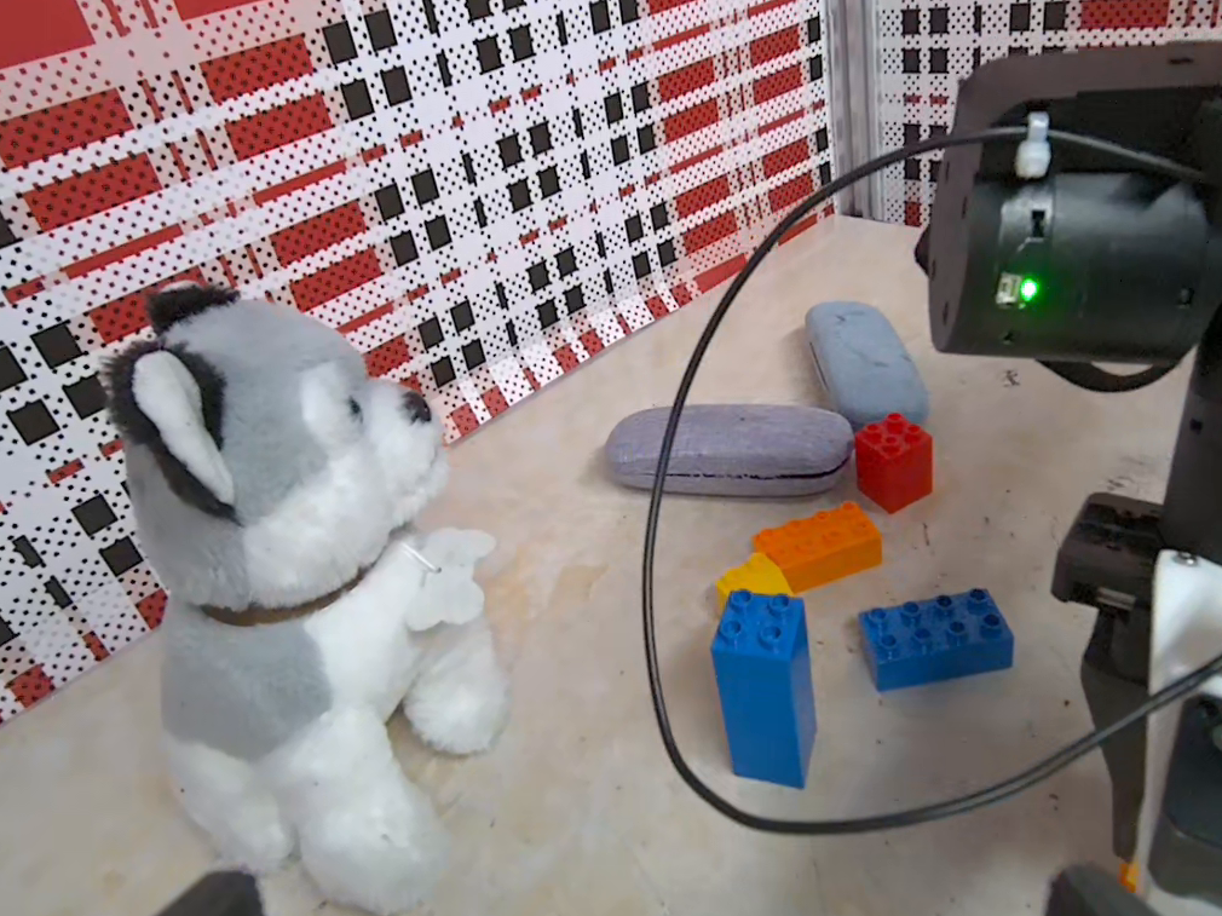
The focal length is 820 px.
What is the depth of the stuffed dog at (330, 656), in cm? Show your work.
Physical size ≈ 23.0 cm
Edges: (274, 305), (372, 911)
Size in pixels = √((372 - 274)² + (911 - 305)²) = 614 px
Distance from the camera = focal length · physical size / size in pixels = 820 · 23.0 / 614 = 30.7 cm
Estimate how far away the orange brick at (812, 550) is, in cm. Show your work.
Physical size ≈ 5.7 cm
Edges: (776, 564), (875, 528)
Size in pixels = √((875 - 776)² + (564 - 528)²) = 105 px
Distance from the camera = focal length · physical size / size in pixels = 820 · 5.7 / 105 = 44.5 cm
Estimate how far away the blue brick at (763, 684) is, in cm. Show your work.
Physical size ≈ 8.1 cm
Edges: (755, 595), (772, 782)
Size in pixels = √((772 - 755)² + (782 - 595)²) = 188 px
Distance from the camera = focal length · physical size / size in pixels = 820 · 8.1 / 188 = 35.3 cm
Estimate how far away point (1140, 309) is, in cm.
19.9
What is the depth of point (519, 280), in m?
0.687
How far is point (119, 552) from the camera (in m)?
0.536
